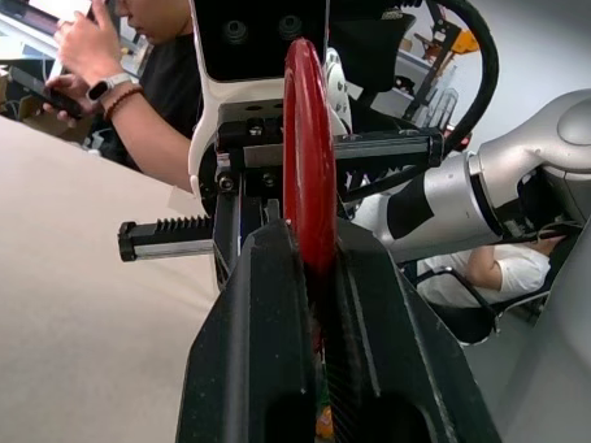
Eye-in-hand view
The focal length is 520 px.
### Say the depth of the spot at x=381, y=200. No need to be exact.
About 39 centimetres

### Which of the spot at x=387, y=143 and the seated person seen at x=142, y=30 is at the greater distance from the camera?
The seated person seen at x=142, y=30

